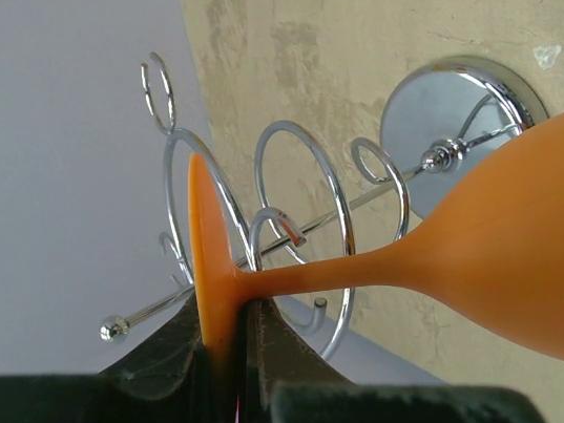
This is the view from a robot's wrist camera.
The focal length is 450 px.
camera range to point (x=404, y=85) = 38.0 cm
line length point (x=404, y=85) to point (x=13, y=269) = 56.6 cm
point (x=434, y=19) distance from viewpoint = 35.6 cm
point (x=392, y=374) compared to point (x=542, y=164), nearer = point (x=542, y=164)
lens-to-point (x=13, y=269) distance = 61.5 cm
